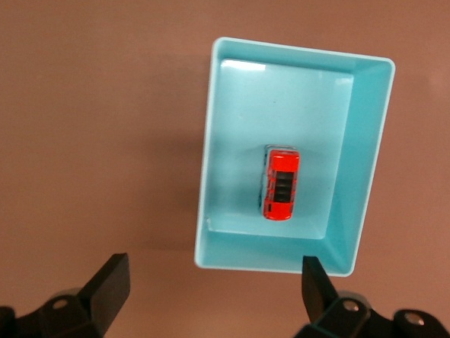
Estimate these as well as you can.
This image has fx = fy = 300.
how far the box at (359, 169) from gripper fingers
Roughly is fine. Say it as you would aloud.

three hundred thirty-four millimetres

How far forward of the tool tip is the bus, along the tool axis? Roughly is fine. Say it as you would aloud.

two hundred eighty-six millimetres

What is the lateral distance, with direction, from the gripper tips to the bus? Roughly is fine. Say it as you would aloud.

right: eighty-one millimetres

